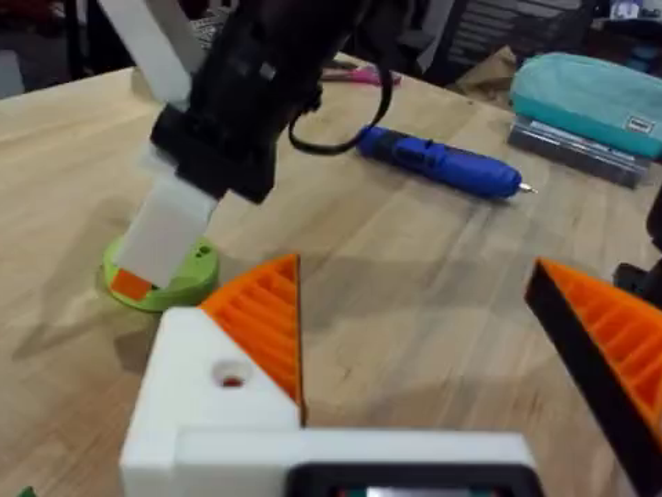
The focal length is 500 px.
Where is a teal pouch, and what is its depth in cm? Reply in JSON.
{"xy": [586, 95], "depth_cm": 72.7}
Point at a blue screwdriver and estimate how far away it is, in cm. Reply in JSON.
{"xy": [480, 174], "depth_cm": 59.3}
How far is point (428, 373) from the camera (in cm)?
37.6
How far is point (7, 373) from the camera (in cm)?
31.6
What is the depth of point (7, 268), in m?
0.387
